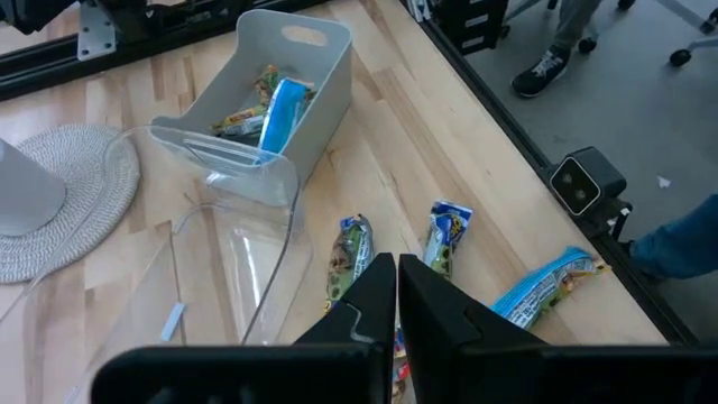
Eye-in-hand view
Who's farther from the camera here, pixel [209, 48] or the table at [426, 146]?
A: pixel [209, 48] B: the table at [426, 146]

A

Who's farther from the camera here, pixel [683, 177] or pixel [349, 180]?
A: pixel [683, 177] B: pixel [349, 180]

A

Who's farther from the camera here, pixel [266, 62] or pixel [367, 257]?
A: pixel [266, 62] B: pixel [367, 257]

A

Who's farther from the camera here, pixel [481, 257] or pixel [480, 146]?
A: pixel [481, 257] B: pixel [480, 146]

B

Calculate the distance from pixel [480, 146] to the table at [426, 146].
A: 1.8 cm B: 10.0 cm C: 5.7 cm D: 3.2 cm

C

